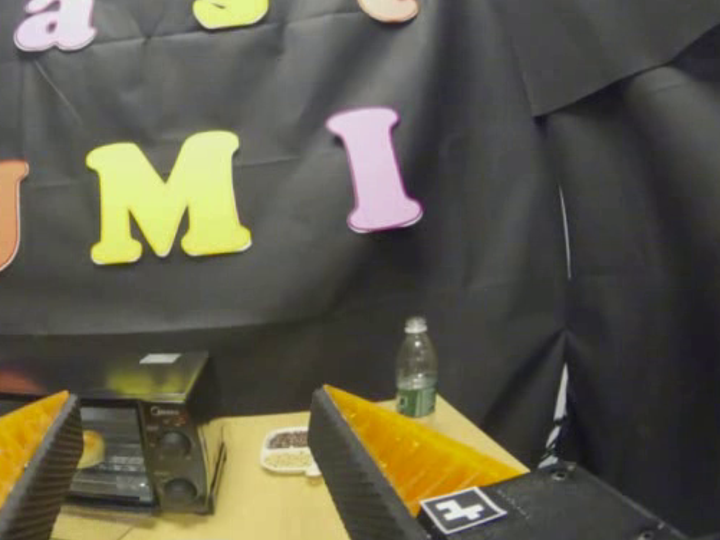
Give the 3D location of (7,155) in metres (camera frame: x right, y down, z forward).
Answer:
(-0.804, -0.297, 0.800)

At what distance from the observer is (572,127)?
0.904 m

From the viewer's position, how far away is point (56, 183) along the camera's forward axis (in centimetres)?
84.1

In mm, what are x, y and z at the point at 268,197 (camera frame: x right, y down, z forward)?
(-192, -174, 942)

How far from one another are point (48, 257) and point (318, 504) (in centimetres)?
81.4

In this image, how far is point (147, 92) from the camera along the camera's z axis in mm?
879

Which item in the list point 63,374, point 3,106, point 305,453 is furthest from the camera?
point 3,106

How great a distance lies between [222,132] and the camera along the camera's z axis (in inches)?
36.49

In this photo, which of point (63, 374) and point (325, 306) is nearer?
point (63, 374)

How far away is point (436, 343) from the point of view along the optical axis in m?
0.998

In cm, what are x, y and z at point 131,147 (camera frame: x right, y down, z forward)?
(-49.6, -31.0, 88.5)

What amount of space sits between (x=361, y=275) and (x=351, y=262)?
3.8cm

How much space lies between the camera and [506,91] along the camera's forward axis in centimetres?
101.7

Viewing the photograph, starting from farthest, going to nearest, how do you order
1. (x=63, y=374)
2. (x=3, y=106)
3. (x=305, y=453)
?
(x=3, y=106) > (x=305, y=453) > (x=63, y=374)

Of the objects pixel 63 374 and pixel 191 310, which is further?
pixel 191 310

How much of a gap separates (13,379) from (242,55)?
0.892 m

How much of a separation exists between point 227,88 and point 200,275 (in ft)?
1.573

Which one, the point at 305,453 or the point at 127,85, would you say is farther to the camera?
the point at 127,85

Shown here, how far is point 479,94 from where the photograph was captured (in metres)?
1.013

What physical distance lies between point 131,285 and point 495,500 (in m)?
0.953

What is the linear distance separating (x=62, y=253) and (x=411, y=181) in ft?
2.616

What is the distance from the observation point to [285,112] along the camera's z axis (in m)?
0.944

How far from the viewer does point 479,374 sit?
100.7 centimetres
